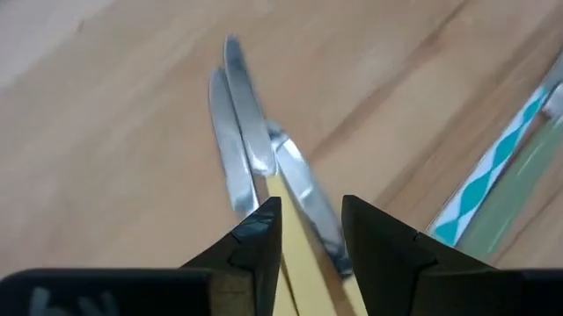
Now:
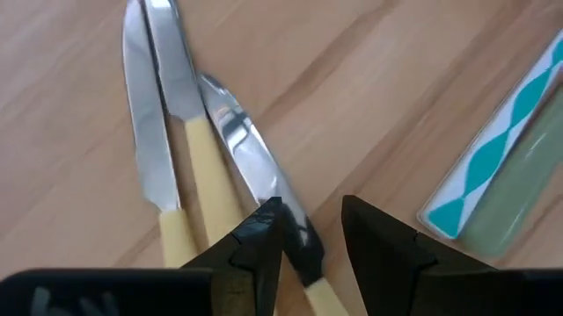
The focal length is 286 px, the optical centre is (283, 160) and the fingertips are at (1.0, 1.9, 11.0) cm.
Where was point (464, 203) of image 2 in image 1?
[458, 223]
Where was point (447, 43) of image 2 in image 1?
[445, 104]
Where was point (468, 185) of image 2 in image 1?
[461, 210]
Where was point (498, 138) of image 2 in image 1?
[482, 177]
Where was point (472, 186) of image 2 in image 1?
[464, 211]
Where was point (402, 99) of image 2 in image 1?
[413, 145]
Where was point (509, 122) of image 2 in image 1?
[491, 164]
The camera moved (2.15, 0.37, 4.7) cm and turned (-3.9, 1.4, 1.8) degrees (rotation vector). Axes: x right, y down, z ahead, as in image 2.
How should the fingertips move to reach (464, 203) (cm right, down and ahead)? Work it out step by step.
In image 1: (458, 223)
Lens distortion: small, but the parallax is too slight for a reliable depth
Depth ≈ 11.0 cm
Right of the camera = (x - centre x) · depth / focal length = (464 - 283) · 11.0 / 286 = 7.0 cm
Down from the camera = (y - centre y) · depth / focal length = (203 - 160) · 11.0 / 286 = 1.7 cm
Offset = (right, down, depth) - fingertips = (7.0, 1.7, 11.0) - (1.0, 1.9, 11.0) = (6.0, -0.2, 0.0) cm
Between the fingers? no
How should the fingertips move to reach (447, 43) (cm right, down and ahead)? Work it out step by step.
In image 1: (445, 104)
Lens distortion: small
With the camera's turn undone = (445, 104) rotated by (3.9, -1.4, -1.8) degrees = (436, 79)
Parallax in y = 79 - 43 = 36 px
Pixels from centre = 79 - 160 = -81 px
Depth = (focal length · move down - pixels from centre · move ahead) / parallax = (286 · 0.37 - (-81) · 4.7) / 36 = (105.82 - (-380.7)) / 36 = 486.52 / 36 = 13.5 cm
Right of the camera = (x - centre x) · depth / focal length = (447 - 283) · 13.5 / 286 = 7.7 cm
Down from the camera = (y - centre y) · depth / focal length = (43 - 160) · 13.5 / 286 = -5.5 cm
Offset = (right, down, depth) - fingertips = (7.7, -5.5, 13.5) - (1.0, 1.9, 11.0) = (6.7, -7.4, 2.5) cm
Between the fingers? no
